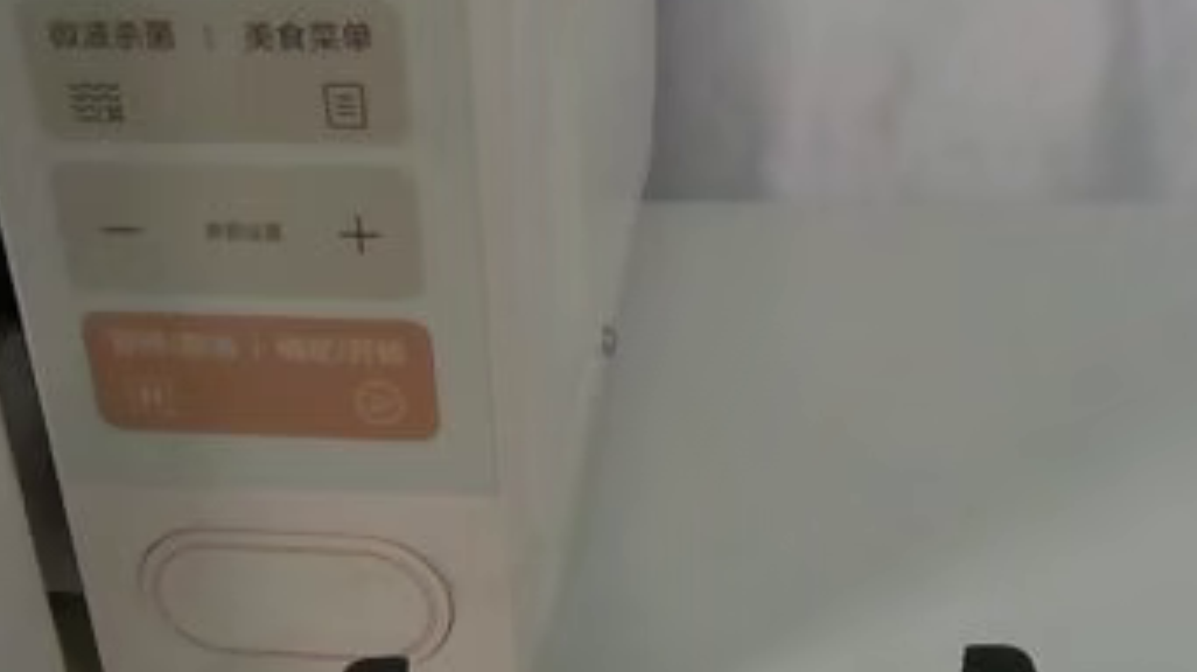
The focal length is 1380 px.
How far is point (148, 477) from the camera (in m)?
0.235
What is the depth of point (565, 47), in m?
0.261
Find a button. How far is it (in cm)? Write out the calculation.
Location: (299, 596)
Endpoints: (144, 589), (451, 602)
Apparent size = √((451 - 144)² + (602 - 589)²) = 307 px
Actual size ≈ 5.6 cm
Distance from the camera = focal length × actual size / apparent size = 1380 × 5.6 / 307 = 25.2 cm
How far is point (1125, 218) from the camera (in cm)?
47.8
